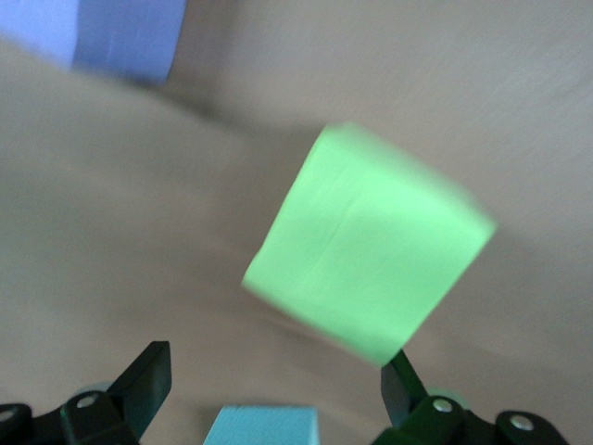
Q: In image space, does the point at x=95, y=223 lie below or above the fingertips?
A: In the frame, the point at x=95, y=223 is above the fingertips.
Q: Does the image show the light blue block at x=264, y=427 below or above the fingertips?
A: In the image, the light blue block at x=264, y=427 is below the fingertips.
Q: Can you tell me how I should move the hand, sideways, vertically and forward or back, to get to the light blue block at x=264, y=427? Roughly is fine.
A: Estimate: 0.01 m left, 0.05 m down and 0.03 m forward.
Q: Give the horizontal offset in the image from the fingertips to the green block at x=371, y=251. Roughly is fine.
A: My estimate is 0.03 m right.
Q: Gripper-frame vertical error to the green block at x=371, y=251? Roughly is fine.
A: You need 0.06 m up.
